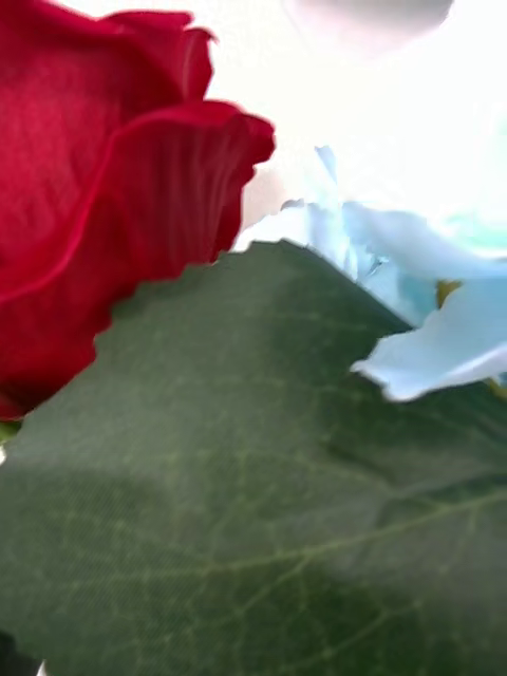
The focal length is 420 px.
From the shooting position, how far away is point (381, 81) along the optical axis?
0.124 metres

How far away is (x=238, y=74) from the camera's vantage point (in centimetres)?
12.1

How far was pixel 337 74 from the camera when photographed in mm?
122

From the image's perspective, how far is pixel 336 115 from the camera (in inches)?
4.82

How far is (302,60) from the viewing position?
12.2cm

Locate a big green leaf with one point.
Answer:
[263, 474]

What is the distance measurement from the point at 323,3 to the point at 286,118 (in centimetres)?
3.7

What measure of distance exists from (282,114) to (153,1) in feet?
0.161

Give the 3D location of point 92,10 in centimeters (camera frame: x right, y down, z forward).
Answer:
(-4.6, -9.4, 11.8)

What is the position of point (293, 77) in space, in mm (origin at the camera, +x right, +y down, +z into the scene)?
(12, -77, 122)

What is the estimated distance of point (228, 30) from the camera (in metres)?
0.120

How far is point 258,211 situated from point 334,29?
60 mm

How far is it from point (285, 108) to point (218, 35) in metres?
0.029

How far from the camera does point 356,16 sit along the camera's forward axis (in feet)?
0.402

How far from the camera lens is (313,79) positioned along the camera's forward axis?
0.400ft
